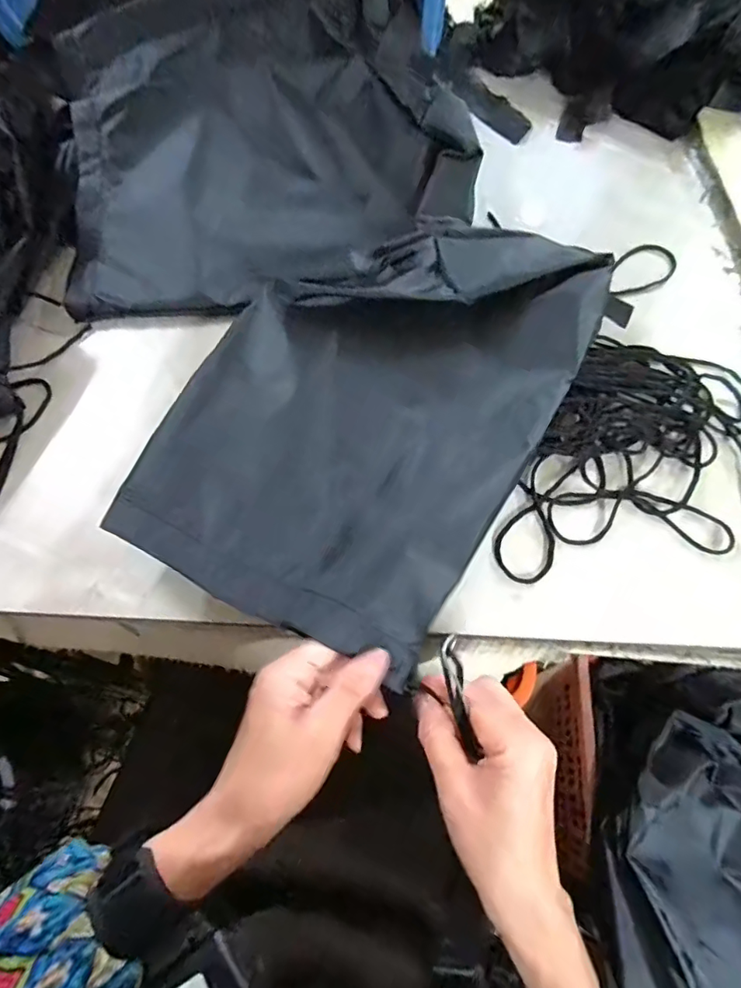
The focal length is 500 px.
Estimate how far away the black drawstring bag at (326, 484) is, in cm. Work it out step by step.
Opposite edges: (468, 227), (252, 617)
Real span ≈ 35.0 cm
Span in pixels = √((468 - 252)² + (617 - 227)²) = 446 px
Depth = focal length × real span / span in pixels = 500 × 35.0 / 446 = 39.2 cm
